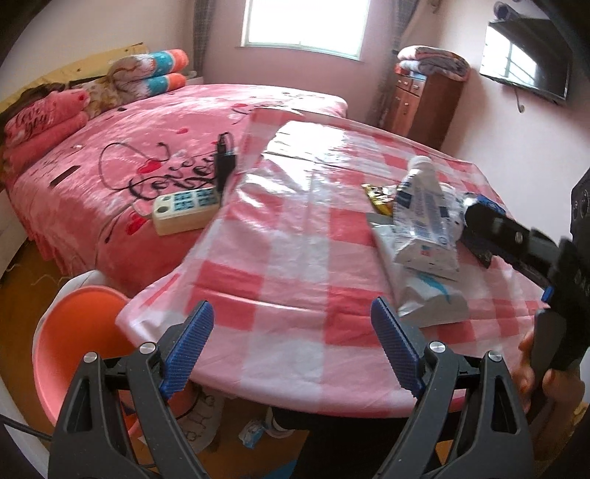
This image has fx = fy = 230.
pink cover pixel: (148, 140)
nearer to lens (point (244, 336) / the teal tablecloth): no teal tablecloth in view
pink-and-white checked tablecloth visible: 1
gold wrapper position in the image: (380, 195)
wooden cabinet position in the image: (420, 103)
